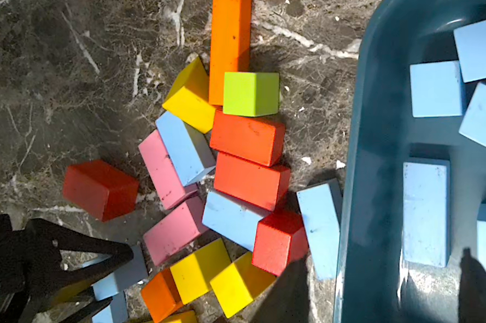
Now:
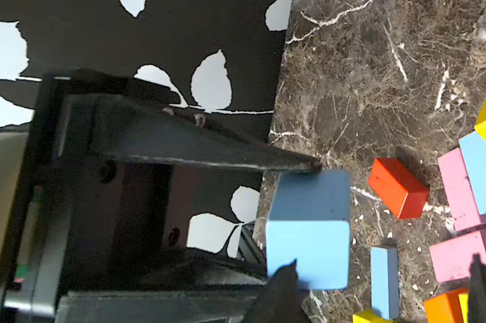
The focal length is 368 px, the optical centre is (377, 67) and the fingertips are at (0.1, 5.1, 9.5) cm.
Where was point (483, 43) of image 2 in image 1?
[169, 22]
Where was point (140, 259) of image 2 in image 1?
out of view
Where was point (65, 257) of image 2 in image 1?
out of view
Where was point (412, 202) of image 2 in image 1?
[118, 199]
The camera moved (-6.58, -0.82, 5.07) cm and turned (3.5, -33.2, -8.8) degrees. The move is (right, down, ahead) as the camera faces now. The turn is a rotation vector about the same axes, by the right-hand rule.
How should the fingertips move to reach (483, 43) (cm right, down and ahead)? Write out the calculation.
Match in image 1: (169, 22)
Lens distortion: small
Corrected for the turn = (169, 22) rotated by (-3.5, 33.2, 8.8) degrees = (407, 38)
Disparity in x = 407 - 483 = -76 px
Pixels from centre = 407 - 377 = 30 px
Depth = (focal length * move right - pixels from centre * move ahead) / disparity = (368 * (-6.58) - 30 * 5.07) / (-76) = (-2421.44 - 152.1) / (-76) = -2573.54 / (-76) = 33.9 cm
Right of the camera = (x - centre x) * depth / focal length = (483 - 377) * 33.9 / 368 = 9.8 cm
Down from the camera = (y - centre y) * depth / focal length = (43 - 67) * 33.9 / 368 = -2.2 cm
From the fingertips = (right, down, depth) - fingertips = (9.8, -2.2, 33.9) - (0.1, 5.1, 9.5) = (9.7, -7.3, 24.4) cm
Would closing now pinch that exact spot? no
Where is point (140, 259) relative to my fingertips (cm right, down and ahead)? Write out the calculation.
Match in image 1: out of view, so can't triangulate
Depth ~ 15.2 cm
Right of the camera ~ -9.8 cm
Down from the camera ~ 7.4 cm
From the fingertips = (right, down, depth) - fingertips = (-9.8, 7.4, 15.2) - (0.1, 5.1, 9.5) = (-9.9, 2.3, 5.7) cm
Would closing now pinch that exact spot? no
